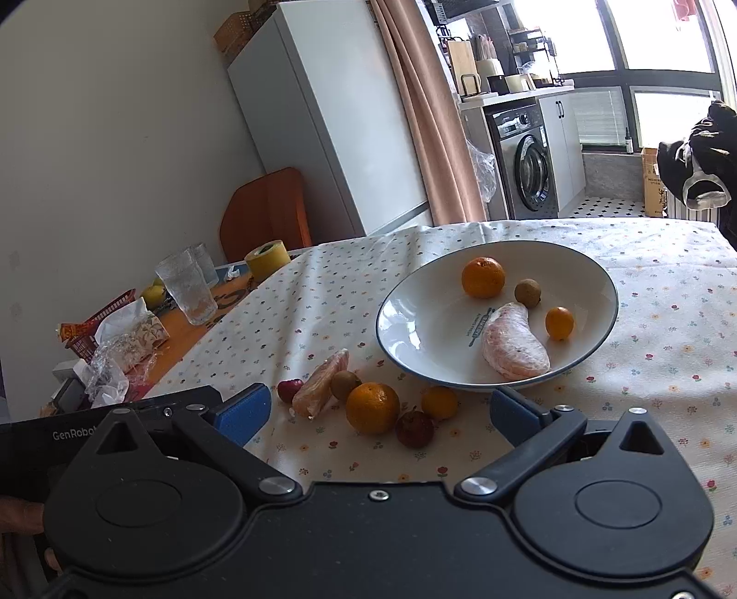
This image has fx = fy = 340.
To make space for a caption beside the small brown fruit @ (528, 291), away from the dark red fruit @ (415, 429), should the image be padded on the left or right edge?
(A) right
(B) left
A
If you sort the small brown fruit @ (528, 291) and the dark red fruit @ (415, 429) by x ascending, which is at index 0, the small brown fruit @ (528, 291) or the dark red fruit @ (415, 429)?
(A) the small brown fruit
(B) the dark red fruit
B
